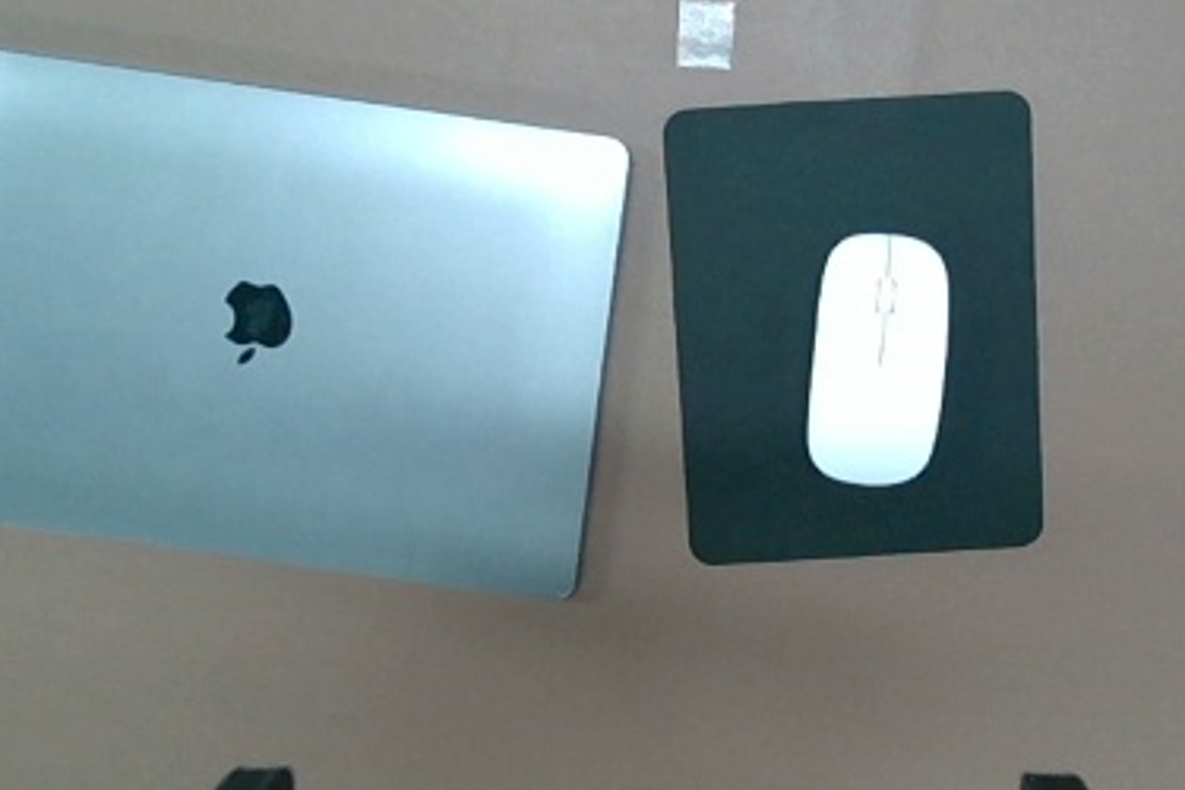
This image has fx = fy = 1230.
> is the white oval mouse over 0.1 m wide
Answer yes or no.
No.
> I want to know how far the small pale scrap at (x=703, y=17) is from the silver laptop at (x=260, y=323). In m, please.
0.238 m.
> what is distance of the small pale scrap to the camera
In m, please.
0.539 m.
> Need to know how long the white oval mouse is before moving on. In m, please.
0.115 m.
